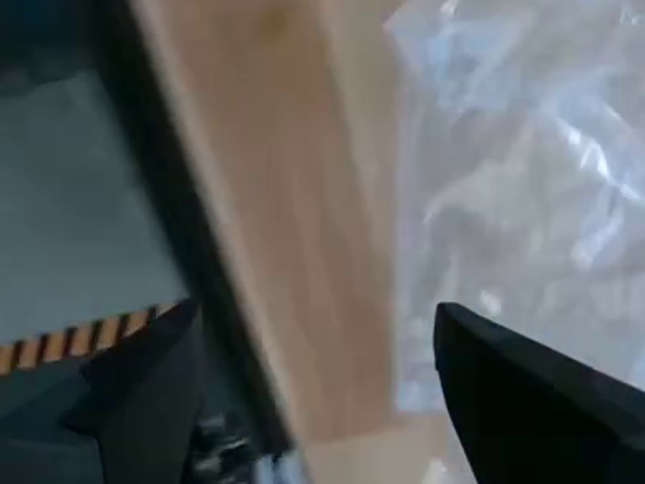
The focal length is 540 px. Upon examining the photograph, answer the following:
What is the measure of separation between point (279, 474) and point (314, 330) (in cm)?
8.1

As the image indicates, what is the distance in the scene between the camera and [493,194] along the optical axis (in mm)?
186

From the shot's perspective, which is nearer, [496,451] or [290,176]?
[496,451]

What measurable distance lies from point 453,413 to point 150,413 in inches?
2.17

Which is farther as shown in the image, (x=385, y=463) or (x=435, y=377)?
(x=385, y=463)

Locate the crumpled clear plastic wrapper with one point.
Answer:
(594,181)

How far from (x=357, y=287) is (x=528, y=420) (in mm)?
125

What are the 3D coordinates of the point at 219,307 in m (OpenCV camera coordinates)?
(-0.039, 0.025, 0.201)

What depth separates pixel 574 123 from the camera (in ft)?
0.578

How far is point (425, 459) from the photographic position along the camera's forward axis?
246 millimetres

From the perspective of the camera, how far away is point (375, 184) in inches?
7.17

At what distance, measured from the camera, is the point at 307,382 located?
0.221 metres

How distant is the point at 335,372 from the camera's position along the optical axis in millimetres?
220

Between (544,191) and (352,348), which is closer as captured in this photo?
(544,191)

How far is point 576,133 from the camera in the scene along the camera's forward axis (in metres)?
0.178

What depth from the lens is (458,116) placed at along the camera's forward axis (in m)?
0.173

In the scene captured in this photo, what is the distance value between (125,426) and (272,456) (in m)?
0.191

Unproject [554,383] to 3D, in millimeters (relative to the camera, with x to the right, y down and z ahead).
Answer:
(30, 19, 74)
